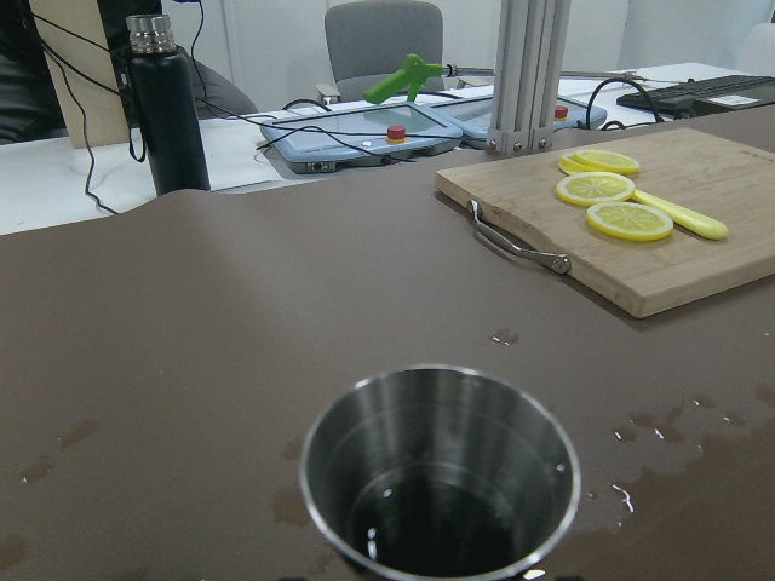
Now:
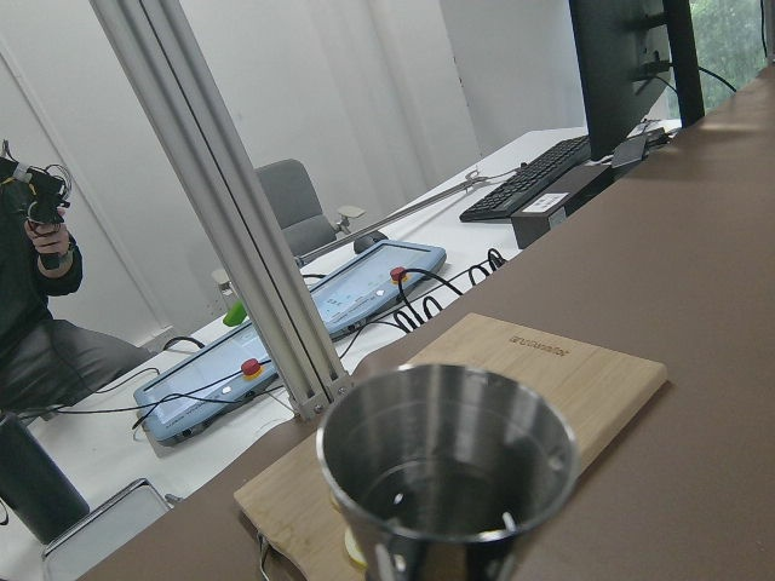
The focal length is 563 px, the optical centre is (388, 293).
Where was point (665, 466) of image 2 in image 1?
out of view
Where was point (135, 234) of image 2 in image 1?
[248, 19]
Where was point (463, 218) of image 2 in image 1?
[620, 101]
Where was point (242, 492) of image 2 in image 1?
[446, 171]
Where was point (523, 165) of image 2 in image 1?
[691, 80]
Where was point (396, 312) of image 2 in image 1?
hidden
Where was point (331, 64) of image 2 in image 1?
out of view
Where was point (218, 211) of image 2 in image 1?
out of view
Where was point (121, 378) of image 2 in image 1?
[237, 116]
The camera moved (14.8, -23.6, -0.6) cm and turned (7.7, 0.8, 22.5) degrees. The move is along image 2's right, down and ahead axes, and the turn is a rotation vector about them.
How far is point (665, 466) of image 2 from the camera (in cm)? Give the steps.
In image 1: out of view, so can't triangulate
Depth ≈ 41.3 cm
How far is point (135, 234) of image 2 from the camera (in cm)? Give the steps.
In image 1: (248, 19)
Lens distortion: small
With the camera's turn undone = (248, 19) rotated by (-7.7, -0.8, -22.5) degrees = (170, 176)
Parallax in y = 176 − 234 = -58 px
Pixels from centre = 176 − 293 = -117 px
Depth = (focal length × move down − pixels from centre × move ahead) / parallax = (563 × (-23.6) − (-117) × (-0.6)) / (-58) = (-13286.8 − 70.2) / (-58) = -13357 / (-58) = 230.3 cm
